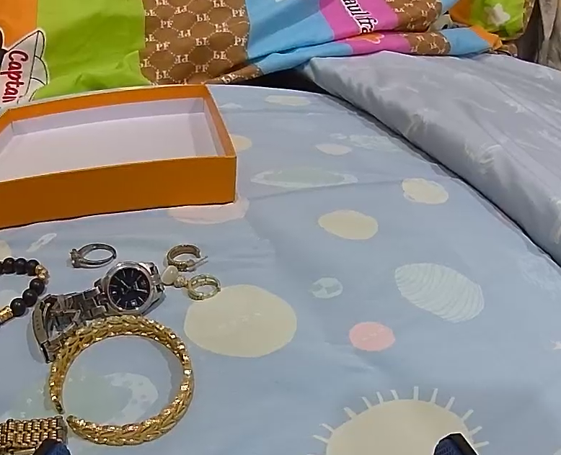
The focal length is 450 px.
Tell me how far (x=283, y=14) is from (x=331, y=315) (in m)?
0.532

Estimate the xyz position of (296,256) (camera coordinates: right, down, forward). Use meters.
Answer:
(0.009, 0.015, 0.236)

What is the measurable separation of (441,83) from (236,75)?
260 mm

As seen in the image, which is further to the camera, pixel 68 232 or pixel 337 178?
pixel 337 178

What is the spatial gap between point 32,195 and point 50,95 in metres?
0.327

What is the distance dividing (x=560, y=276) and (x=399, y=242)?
11.1 centimetres

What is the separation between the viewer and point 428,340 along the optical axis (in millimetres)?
189

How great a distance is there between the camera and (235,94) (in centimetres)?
51.9

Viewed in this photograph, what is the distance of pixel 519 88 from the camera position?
60.5 cm

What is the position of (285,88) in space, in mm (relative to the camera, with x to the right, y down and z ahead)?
(8, -196, 609)

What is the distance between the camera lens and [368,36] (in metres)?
0.645

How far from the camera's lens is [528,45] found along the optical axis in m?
0.957

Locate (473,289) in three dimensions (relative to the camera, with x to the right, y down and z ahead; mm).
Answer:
(104, 30, 223)

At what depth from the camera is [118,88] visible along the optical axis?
1.693ft

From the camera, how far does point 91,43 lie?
20.96 inches

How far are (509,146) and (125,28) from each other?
489 millimetres

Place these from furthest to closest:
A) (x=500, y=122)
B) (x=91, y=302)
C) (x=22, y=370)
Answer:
(x=500, y=122), (x=91, y=302), (x=22, y=370)

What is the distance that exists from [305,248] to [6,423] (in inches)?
6.73

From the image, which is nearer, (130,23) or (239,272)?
(239,272)

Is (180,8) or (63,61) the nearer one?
(63,61)

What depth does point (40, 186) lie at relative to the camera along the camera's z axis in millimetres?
242

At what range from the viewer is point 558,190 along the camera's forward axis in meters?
0.275

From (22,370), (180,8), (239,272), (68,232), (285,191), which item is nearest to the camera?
(22,370)
